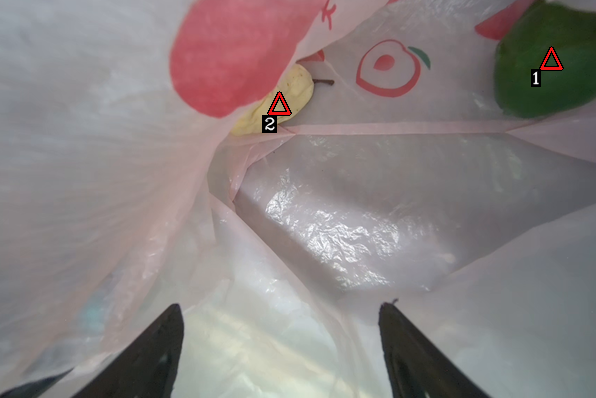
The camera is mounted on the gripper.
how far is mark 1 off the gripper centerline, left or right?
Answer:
16 cm right.
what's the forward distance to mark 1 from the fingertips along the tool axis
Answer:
Approximately 9 cm.
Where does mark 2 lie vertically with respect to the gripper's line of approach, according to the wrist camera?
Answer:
5 cm up.
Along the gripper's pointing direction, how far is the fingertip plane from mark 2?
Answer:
Approximately 15 cm.
